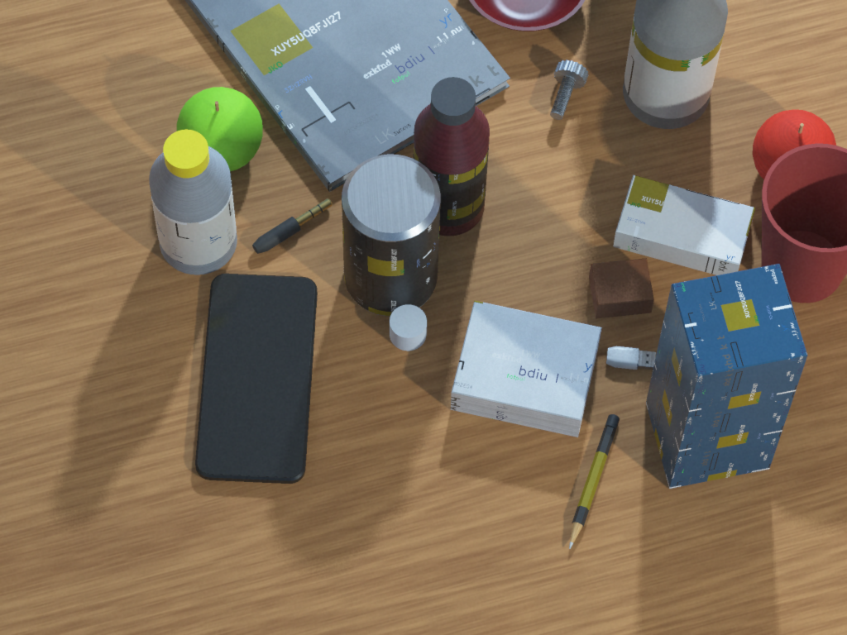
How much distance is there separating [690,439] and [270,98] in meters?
0.418

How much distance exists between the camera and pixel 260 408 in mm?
1833

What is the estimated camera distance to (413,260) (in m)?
1.801

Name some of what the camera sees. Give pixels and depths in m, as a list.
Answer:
- box (525,369): 1.824 m
- plug (288,228): 1.891 m

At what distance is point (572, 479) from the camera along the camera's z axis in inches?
71.73

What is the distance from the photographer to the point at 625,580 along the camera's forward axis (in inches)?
70.50

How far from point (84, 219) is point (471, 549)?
370 millimetres

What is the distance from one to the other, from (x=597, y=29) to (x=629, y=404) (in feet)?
0.999

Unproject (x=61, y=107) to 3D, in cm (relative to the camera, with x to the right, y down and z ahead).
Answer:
(-26.3, -15.3, 194.4)

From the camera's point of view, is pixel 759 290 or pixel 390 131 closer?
pixel 759 290

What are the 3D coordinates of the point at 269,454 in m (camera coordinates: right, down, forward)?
(-0.105, 0.093, 1.818)

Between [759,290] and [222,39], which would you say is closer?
[759,290]

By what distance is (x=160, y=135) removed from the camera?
76.19 inches

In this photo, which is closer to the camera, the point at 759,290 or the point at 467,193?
the point at 759,290

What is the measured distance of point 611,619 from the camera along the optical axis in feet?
5.834

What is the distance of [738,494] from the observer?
1818 millimetres

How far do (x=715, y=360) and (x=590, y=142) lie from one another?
32.5 centimetres

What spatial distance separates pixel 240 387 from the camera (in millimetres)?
1840
